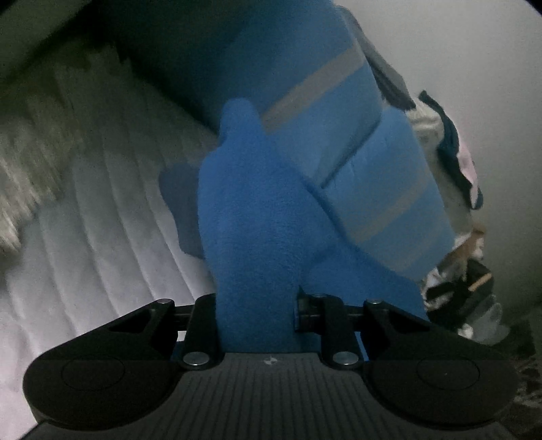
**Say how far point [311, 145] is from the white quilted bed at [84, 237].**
approximately 399 mm

